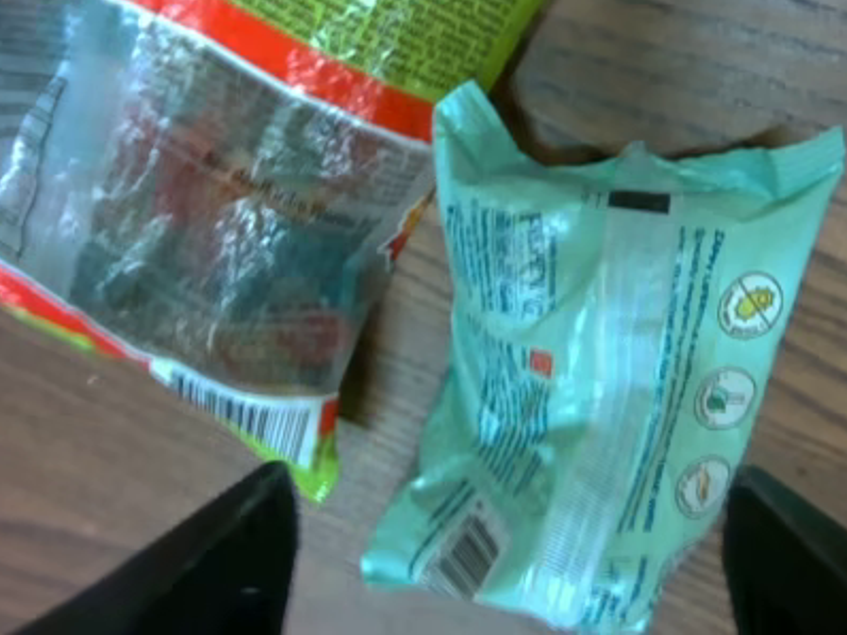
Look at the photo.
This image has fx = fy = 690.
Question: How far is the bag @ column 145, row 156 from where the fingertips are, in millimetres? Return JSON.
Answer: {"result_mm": 97}

